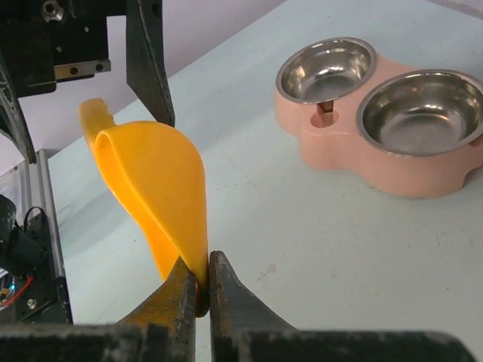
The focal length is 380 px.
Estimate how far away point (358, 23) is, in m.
0.630
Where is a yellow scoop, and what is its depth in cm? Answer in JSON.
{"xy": [148, 160], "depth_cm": 15.2}
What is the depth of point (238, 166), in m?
0.556
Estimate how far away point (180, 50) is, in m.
0.786
